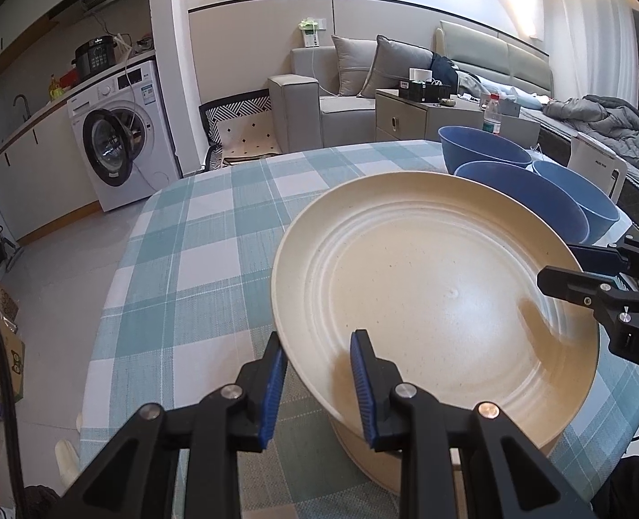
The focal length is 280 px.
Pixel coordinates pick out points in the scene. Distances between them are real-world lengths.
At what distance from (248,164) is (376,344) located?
0.492 metres

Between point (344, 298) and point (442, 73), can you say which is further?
point (442, 73)

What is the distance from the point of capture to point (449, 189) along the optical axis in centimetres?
19.6

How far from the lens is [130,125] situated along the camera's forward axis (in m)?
1.161

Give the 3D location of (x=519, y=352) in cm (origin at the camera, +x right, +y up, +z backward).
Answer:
(11.3, -5.2, -11.9)

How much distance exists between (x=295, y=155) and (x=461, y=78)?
154.4 cm

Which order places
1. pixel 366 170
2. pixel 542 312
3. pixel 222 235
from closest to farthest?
1. pixel 542 312
2. pixel 222 235
3. pixel 366 170

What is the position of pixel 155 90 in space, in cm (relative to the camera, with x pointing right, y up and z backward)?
(-89.6, 93.0, -110.5)

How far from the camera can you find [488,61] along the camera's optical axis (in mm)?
1718

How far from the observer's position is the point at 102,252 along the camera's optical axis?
113.1cm

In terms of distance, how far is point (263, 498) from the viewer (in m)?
0.128

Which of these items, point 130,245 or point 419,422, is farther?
point 130,245

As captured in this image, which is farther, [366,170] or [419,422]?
[366,170]

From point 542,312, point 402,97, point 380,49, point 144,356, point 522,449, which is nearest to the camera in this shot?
point 522,449

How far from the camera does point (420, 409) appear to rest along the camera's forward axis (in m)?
0.065

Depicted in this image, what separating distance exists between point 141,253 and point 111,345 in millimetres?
152

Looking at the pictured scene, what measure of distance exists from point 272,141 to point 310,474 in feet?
7.096

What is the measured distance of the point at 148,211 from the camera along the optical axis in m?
0.424

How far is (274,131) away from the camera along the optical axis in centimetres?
198.0

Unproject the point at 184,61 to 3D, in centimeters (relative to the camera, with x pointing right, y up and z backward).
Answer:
(-81.7, 121.4, -121.4)

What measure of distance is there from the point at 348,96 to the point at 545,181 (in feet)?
5.666

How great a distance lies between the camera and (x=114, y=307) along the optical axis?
10.14 inches

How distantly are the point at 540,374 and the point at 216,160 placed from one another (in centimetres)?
200.7
